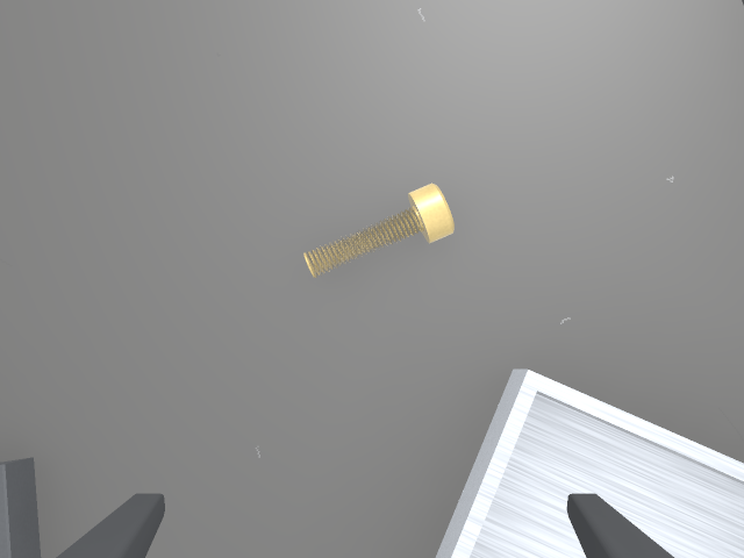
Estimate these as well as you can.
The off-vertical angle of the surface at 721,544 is 90 degrees.
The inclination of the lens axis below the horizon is 81 degrees.
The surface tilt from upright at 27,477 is 0 degrees.
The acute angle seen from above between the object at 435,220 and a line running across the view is 23 degrees.
